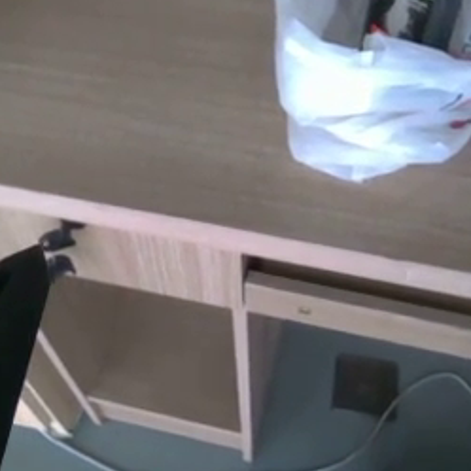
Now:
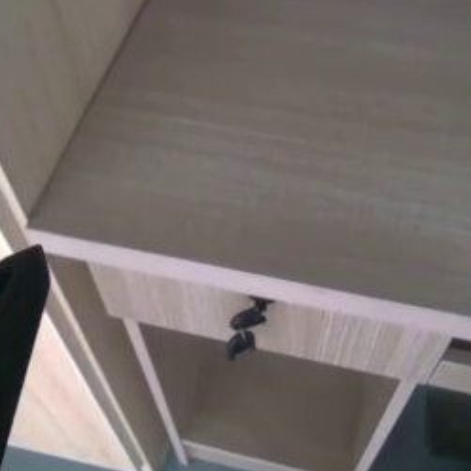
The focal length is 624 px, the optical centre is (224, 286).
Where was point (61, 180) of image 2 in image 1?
out of view
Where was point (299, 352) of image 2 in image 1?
[128, 282]
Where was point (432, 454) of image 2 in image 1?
[331, 408]
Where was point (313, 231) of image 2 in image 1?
[109, 158]
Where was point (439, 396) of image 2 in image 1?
[345, 358]
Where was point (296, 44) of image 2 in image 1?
out of view
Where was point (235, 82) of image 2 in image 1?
[64, 32]
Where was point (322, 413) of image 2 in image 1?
[222, 370]
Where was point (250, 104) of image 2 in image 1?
[74, 51]
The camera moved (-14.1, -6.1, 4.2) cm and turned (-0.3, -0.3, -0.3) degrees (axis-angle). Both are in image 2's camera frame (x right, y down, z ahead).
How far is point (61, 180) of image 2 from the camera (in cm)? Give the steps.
In image 1: out of view, so can't triangulate
Depth ≈ 44.1 cm
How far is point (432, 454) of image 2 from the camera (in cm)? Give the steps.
In image 1: (331, 408)
Lens distortion: small
Corrected for the turn = (331, 408) rotated by (0.3, 0.3, 0.3) degrees = (334, 405)
Shift in x = 334 − 432 = -98 px
Pixels from centre = 334 − 224 = 110 px
Depth = (focal length × move right − pixels from centre × move ahead) / shift = (624 × (-14.1) − 110 × 4.2) / (-98) = (-8798.4 − 462) / (-98) = -9260.4 / (-98) = 94.5 cm
